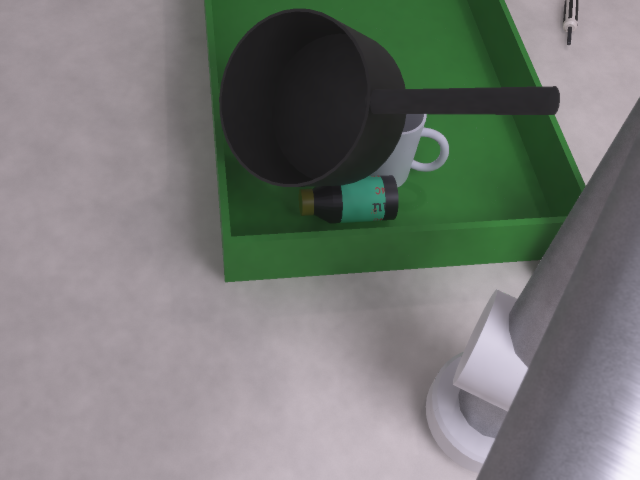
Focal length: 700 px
What's the depth of the bottle at x=352, y=201 in this frame? Measure in millimetres. Just the number.

760

Depth to the pot at x=320, y=101, please. Measure in millimetres. Just the number.

758

i need the depth for the screwdriver at x=570, y=18
Measure in millimetres. Just the number.

1023

Can you estimate how far the pot at x=320, y=101 is from the bottle at x=352, y=201? Measure in millimetres. Just the number.

114

How far away from the viewer does the spot at x=478, y=134 sit? Measure in millimetres. Just the number.

897

Estimate how far from the lens the spot at x=274, y=224 is. Measure in millimetres. Just the number.

788

